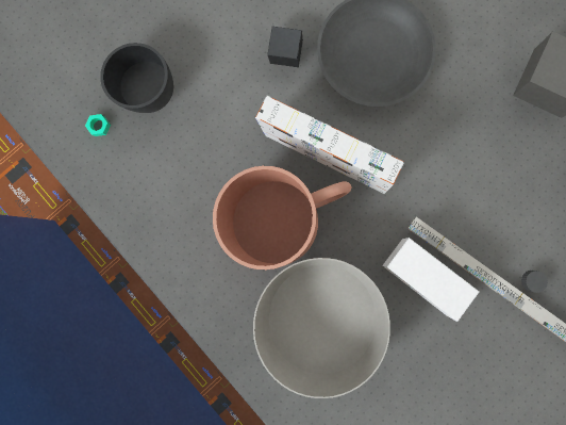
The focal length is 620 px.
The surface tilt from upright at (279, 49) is 89°.
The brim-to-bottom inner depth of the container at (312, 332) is 2.5 inches.
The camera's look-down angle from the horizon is 85°.
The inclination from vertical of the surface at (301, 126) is 90°.
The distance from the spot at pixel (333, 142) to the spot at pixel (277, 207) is 4.4 inches.
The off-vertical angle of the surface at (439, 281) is 90°.
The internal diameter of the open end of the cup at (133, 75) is 2.3 inches.
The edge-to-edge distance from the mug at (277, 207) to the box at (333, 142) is 0.4 inches.
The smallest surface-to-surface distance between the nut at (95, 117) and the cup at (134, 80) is 0.9 inches.
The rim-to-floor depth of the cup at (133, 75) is 1.5 inches.
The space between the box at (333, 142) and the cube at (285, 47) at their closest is 2.1 inches.
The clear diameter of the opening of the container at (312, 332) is 4.5 inches.
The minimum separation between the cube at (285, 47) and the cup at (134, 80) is 3.7 inches.
